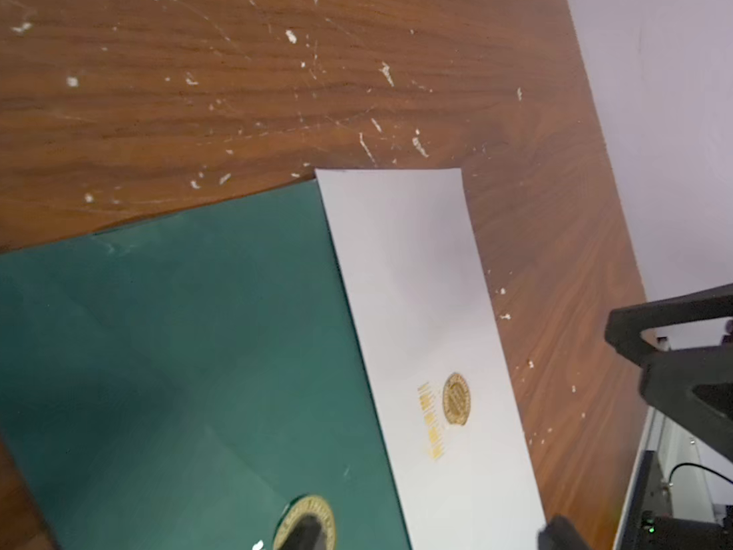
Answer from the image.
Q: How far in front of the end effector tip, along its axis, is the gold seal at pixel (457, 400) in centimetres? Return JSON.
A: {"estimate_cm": 11.2}
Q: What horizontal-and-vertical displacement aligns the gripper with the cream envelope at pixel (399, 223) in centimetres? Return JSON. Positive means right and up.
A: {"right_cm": -1.4, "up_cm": 1.1}
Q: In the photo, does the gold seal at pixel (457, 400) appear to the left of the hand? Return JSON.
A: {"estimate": false}
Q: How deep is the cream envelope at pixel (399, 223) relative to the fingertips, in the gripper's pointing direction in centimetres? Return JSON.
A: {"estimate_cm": 13.6}
